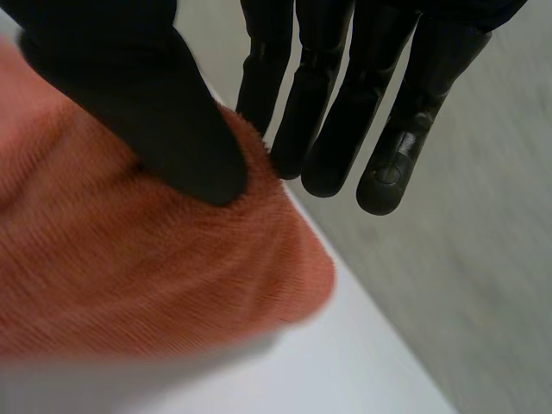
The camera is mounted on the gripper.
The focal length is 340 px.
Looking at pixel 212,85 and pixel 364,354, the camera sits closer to pixel 364,354.
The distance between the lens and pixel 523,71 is five hundred nine millimetres.
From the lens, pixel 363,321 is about five hundred thirty-five millimetres away.
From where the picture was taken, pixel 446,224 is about five hundred fifty-six millimetres away.
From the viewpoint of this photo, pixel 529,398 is five hundred ten millimetres away.
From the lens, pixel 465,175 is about five hundred forty-three millimetres away.
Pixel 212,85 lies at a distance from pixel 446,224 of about five hundred forty-nine millimetres.
